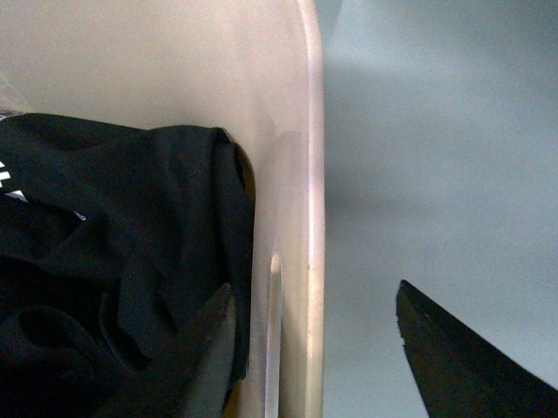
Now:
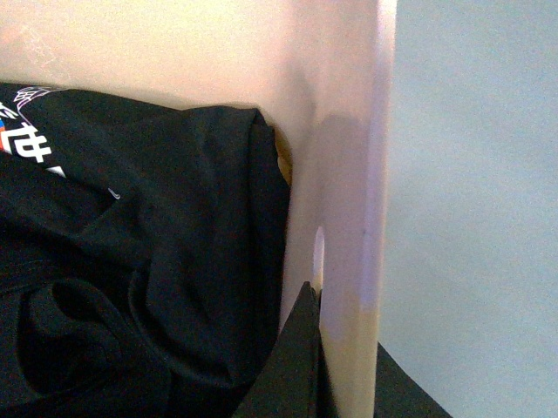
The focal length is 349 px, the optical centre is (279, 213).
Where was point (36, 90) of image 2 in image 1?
out of view
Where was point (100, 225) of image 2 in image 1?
moved
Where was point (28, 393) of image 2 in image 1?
out of view
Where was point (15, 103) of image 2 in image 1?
out of view
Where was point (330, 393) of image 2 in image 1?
on the gripper
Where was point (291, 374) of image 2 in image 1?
on the gripper
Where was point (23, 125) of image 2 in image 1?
out of view
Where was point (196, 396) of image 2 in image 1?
out of view
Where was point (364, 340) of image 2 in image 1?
on the gripper
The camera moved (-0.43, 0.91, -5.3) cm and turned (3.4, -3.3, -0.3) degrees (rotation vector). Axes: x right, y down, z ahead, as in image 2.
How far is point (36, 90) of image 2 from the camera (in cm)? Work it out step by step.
In image 1: out of view, so can't triangulate
Depth by eye: about 21.5 cm
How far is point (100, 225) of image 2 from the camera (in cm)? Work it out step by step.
In image 1: it moved, so can't triangulate
Depth by eye: about 19.5 cm
